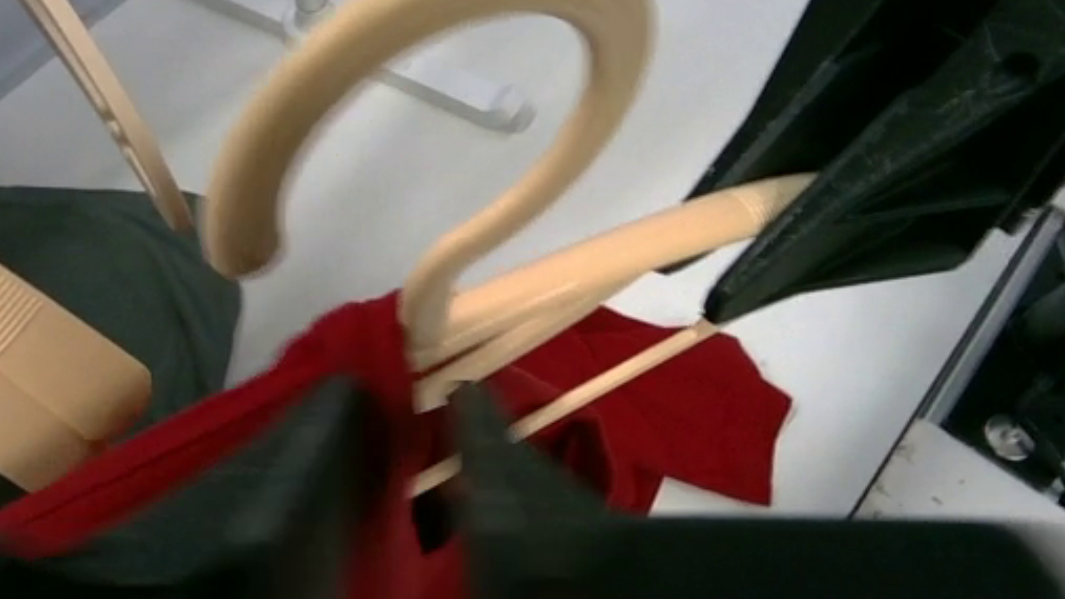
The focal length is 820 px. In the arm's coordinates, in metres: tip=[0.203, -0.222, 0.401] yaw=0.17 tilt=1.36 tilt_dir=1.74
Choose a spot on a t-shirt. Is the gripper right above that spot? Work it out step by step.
T-shirt: at (648, 404)
Spot straight below the gripper: (398, 394)
Gap right in the image ≈ 0.134 m
Gap up in the image ≈ 0.128 m
Image right, in the arm's axes = (cos(yaw), sin(yaw)) = (cos(0.17), sin(0.17)) = (0.986, 0.169)
Image up, in the arm's axes = (-sin(yaw), cos(yaw)) = (-0.169, 0.986)
Move = gap right × image right + gap up × image up = 0.134 × (0.986, 0.169) + 0.128 × (-0.169, 0.986) = (0.110, 0.149) m
Goal = tip + move = (0.203, -0.222) + (0.110, 0.149) = (0.313, -0.073) m
Length of the move = √(0.110² + 0.149²) = 0.185 m
Lined up (within 0.02 m)? 0.185 ≥ 0.02, so no
